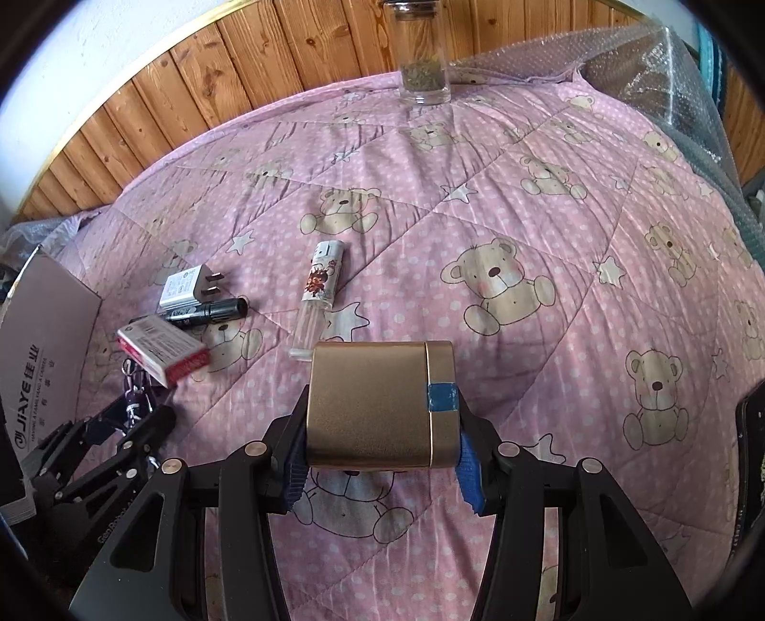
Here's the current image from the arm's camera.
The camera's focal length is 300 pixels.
The small tube located at (328, 257) is fixed in place; which horizontal direction should the small white box located at (171, 354) be shifted to reach it?
right
Which way, up or down in the image, would the small white box located at (171, 354) have to slide to end up at the small tube located at (328, 257)?
up
Check this for me: is the small tube located at (328, 257) narrower than 30 millimeters? Answer yes or no.
yes
Assuming the camera doesn't move, which way should the black marker located at (219, 311) be pushed sideways so it sits in the horizontal centre of the image?
right
